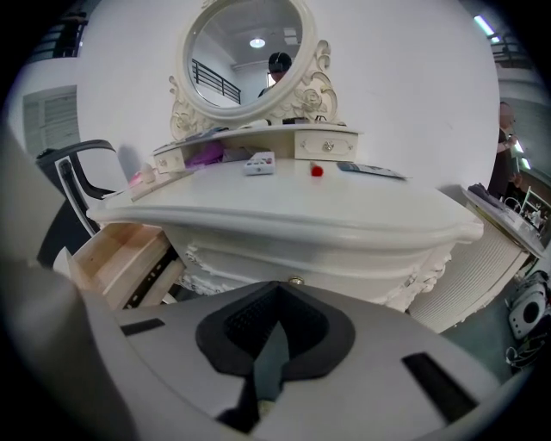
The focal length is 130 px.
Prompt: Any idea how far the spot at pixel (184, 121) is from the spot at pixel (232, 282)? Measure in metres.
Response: Approx. 0.610 m

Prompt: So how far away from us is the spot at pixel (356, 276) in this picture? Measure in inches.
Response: Approx. 4.4 in

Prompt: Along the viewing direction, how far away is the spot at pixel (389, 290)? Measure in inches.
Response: Approx. 4.6 in

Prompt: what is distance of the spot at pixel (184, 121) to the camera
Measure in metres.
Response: Approx. 0.379 m

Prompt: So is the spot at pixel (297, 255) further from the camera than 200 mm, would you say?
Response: Nope

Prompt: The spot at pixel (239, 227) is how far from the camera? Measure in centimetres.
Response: Approx. 9.8 cm

